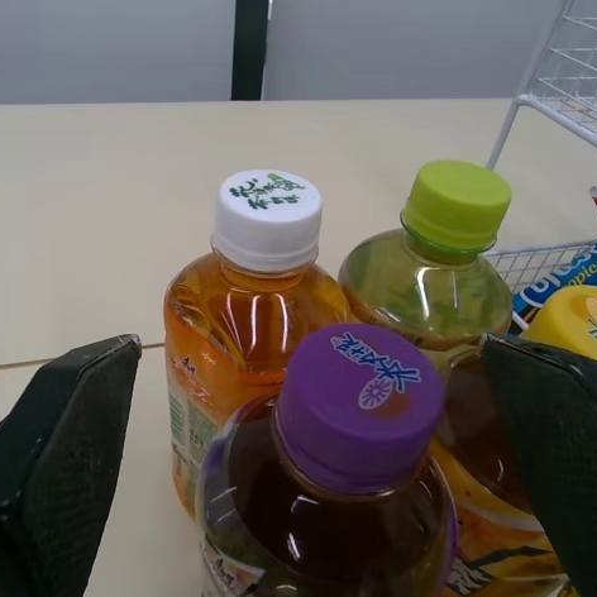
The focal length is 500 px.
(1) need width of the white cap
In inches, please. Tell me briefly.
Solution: 1.1 inches wide.
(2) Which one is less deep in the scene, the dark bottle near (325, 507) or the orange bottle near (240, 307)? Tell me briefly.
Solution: The dark bottle, by the look of it.
